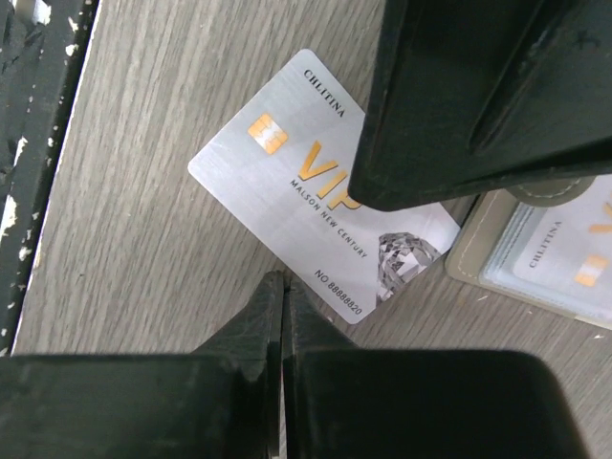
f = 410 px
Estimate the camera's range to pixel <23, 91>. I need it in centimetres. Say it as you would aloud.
twelve centimetres

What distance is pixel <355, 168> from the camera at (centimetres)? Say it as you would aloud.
ten centimetres

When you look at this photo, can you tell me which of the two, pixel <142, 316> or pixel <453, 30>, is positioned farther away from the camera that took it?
pixel <142, 316>

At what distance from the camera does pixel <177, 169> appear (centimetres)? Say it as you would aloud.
thirteen centimetres

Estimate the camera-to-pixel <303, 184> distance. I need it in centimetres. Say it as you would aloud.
fourteen centimetres

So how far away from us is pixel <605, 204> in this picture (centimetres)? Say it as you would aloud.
fourteen centimetres

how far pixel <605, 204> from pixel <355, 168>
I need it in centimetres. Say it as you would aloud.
nine centimetres

